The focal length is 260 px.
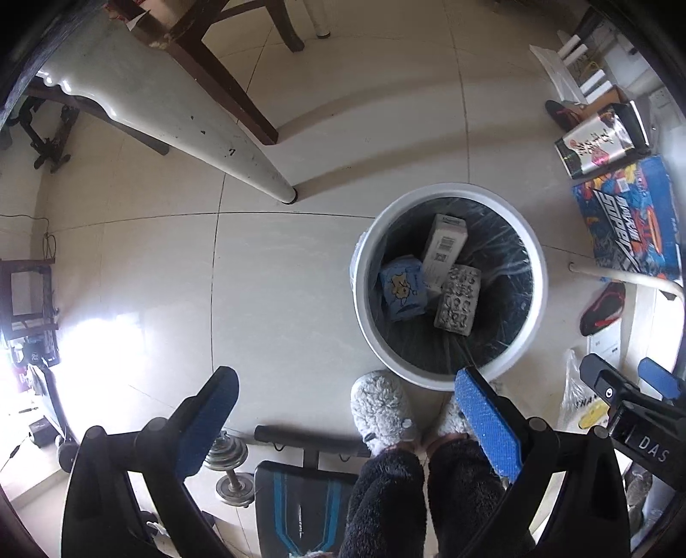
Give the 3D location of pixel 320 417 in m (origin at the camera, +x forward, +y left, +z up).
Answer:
(0.579, 0.060, -0.301)

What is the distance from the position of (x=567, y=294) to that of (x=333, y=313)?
0.599 metres

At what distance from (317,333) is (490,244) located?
1.277ft

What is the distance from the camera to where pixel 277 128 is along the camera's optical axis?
538mm

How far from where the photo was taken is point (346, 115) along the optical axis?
1.706 ft

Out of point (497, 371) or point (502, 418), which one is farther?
point (497, 371)

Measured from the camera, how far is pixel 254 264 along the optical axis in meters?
0.569

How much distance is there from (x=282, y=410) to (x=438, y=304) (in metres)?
0.446

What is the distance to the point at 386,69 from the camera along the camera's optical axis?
497 mm

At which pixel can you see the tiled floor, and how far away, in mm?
[279, 279], 565 mm

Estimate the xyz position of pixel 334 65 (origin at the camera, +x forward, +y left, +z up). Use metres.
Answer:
(0.509, 0.028, 0.606)

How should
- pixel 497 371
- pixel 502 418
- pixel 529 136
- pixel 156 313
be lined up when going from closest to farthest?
pixel 502 418 < pixel 497 371 < pixel 529 136 < pixel 156 313

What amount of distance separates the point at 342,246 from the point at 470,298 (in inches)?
11.07

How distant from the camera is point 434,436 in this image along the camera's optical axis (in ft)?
1.654

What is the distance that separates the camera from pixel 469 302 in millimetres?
389

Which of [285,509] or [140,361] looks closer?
[285,509]

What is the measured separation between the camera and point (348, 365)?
1.844 ft

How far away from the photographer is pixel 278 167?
546 millimetres
